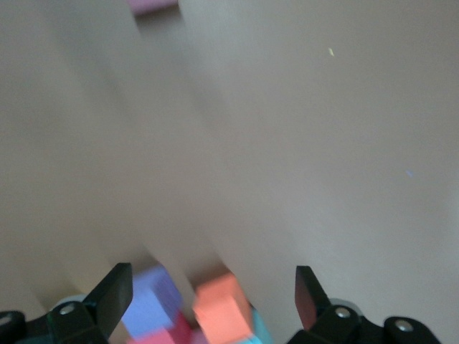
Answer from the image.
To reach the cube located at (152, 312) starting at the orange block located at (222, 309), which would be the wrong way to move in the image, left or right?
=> Right.
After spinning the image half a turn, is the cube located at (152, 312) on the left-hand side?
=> No.
